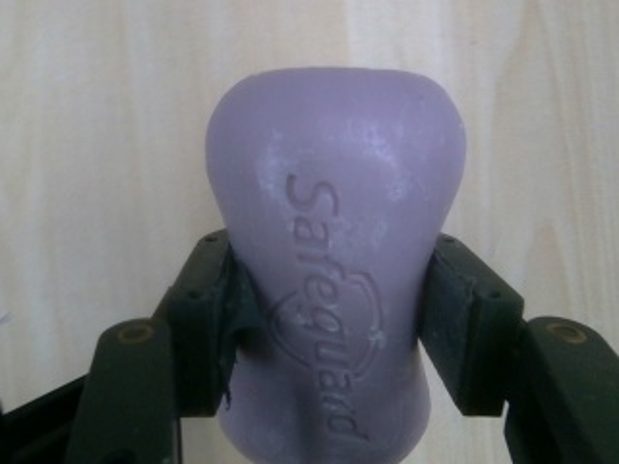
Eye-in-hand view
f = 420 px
Question: Is the purple soap bar @ (333, 252) located more distant from the camera compared to point (68, 60)?
Answer: Nope.

Question: Can you tell if point (443, 55) is more than 110 millimeters away from the camera?
Answer: Yep.

Question: How much farther off is point (167, 145) than point (302, 107)?
Answer: About 81 millimeters further away.

Question: Which is further into the scene, point (329, 339) or point (490, 105)?
Answer: The more distant is point (490, 105).

Question: Let me know the depth of point (287, 29).
Answer: Estimated at 151 millimeters.

